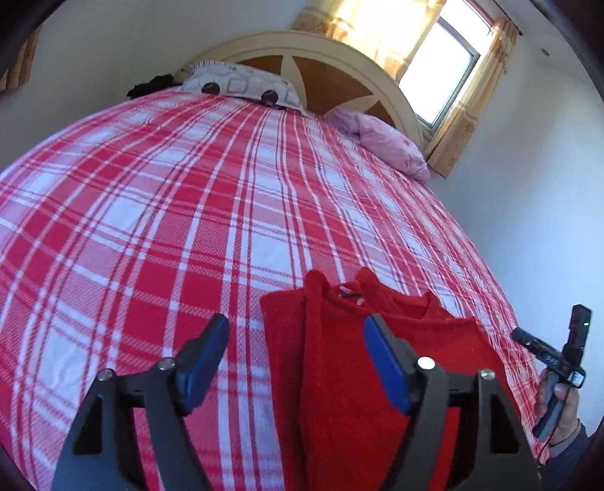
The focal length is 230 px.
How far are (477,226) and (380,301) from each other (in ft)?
6.20

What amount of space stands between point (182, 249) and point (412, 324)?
10.16 inches

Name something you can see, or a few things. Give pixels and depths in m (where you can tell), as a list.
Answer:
- crumpled pink pillow [389, 145]: 0.985 m
- arched cream headboard [302, 49]
- grey patterned pillow [241, 85]: 0.773 m
- bright window [438, 76]
- plaid bedspread [170, 226]: 0.210 m

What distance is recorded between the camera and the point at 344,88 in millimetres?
1148

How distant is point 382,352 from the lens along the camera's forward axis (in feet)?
0.28

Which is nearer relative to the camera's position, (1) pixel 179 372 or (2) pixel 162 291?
(1) pixel 179 372

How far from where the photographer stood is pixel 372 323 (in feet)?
0.32

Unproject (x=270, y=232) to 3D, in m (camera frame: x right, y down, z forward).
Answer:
(-0.028, -0.028, 0.261)

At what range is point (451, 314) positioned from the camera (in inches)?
12.55

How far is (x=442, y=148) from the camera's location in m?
1.33

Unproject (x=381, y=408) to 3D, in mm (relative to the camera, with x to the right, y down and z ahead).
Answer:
(67, 117, 142)

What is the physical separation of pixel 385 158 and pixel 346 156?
403 mm

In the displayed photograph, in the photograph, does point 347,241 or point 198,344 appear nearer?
point 198,344

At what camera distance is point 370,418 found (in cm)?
13.2

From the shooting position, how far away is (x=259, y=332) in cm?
17.6

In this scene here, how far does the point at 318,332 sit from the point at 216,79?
103.7 cm

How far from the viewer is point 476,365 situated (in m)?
0.24
